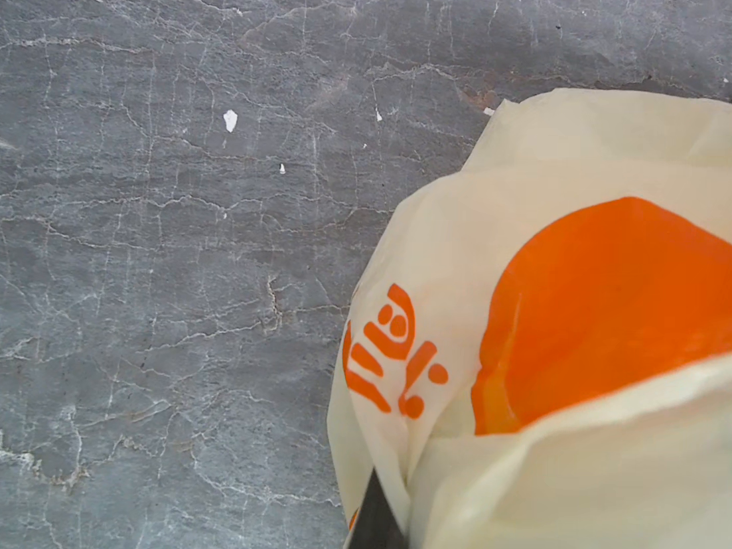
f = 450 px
How far away from the viewer does point x=183, y=166 sit?
a) 2.4 cm b) 21.0 cm c) 10.2 cm d) 4.9 cm
b
How far away from the viewer does point x=112, y=269 sit?
a) 12.7 cm b) 20.2 cm
b
How far away from the viewer does point x=536, y=28 sit?
a) 45.3 cm b) 22.9 cm
b
How far away from the viewer does point x=216, y=121 sit?
a) 32.5 cm b) 21.4 cm
b
How far away from the viewer does point x=53, y=331 sit?
a) 19.8 cm b) 36.4 cm
a
How far away from the viewer does point x=73, y=249 sit?
a) 12.9 cm b) 20.3 cm
b
Find the distance between point x=265, y=120 and the camera.
a) 43.0 cm b) 86.1 cm c) 21.5 cm
c
need distance point x=112, y=269 to point x=53, y=331
a) 6.3 cm b) 13.2 cm c) 3.0 cm d) 27.5 cm
c
